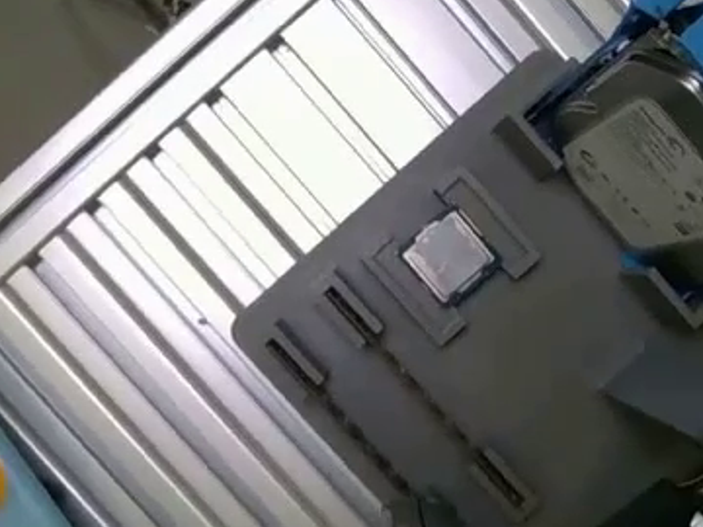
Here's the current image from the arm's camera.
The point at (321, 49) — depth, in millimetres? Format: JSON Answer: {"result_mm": 381}
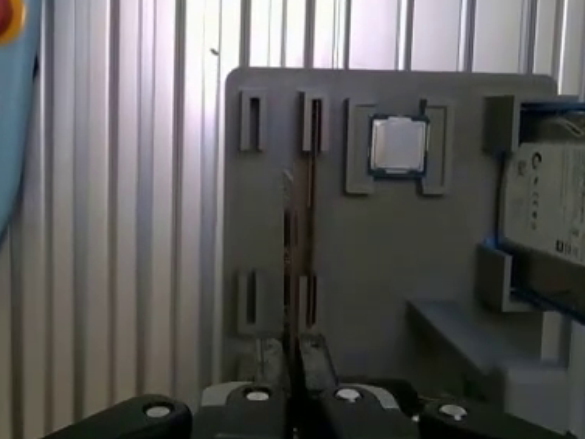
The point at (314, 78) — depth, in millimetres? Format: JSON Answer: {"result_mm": 371}
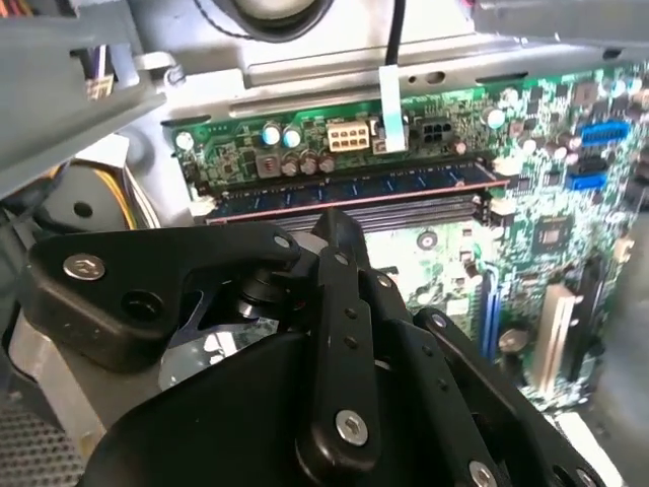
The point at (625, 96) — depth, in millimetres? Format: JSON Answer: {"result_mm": 191}
